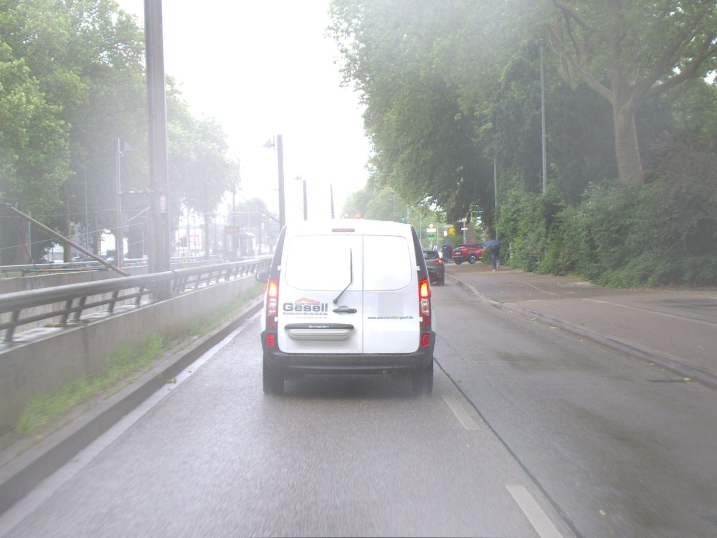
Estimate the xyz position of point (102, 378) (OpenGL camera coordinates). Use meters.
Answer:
(-2.47, -1.05, -14.84)

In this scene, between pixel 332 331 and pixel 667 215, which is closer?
pixel 332 331

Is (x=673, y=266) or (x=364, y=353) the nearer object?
(x=364, y=353)

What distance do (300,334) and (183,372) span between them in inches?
133

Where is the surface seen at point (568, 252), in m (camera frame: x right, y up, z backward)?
(8.59, 0.68, -62.65)

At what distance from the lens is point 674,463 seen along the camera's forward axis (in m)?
11.1

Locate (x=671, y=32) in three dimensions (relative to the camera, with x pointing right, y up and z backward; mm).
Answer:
(9981, 7479, -48838)

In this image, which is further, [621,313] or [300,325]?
[621,313]

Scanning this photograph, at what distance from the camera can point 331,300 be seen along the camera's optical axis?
1461 centimetres

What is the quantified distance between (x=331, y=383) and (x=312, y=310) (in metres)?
0.72

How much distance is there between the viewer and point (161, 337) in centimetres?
1867

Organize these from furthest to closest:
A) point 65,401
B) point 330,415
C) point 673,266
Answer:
point 673,266 > point 330,415 > point 65,401

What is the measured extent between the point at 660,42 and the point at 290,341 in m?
36.3

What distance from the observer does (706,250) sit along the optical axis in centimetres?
4363

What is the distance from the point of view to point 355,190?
47.9 ft

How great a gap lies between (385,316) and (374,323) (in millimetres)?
130

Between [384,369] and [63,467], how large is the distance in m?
4.91

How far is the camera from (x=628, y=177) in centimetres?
5264

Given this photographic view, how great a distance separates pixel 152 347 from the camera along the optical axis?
18684mm

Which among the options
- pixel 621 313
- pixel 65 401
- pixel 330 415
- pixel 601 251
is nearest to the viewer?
pixel 65 401

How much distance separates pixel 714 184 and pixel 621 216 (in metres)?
6.37

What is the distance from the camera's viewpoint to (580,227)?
176 ft

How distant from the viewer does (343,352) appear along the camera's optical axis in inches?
575
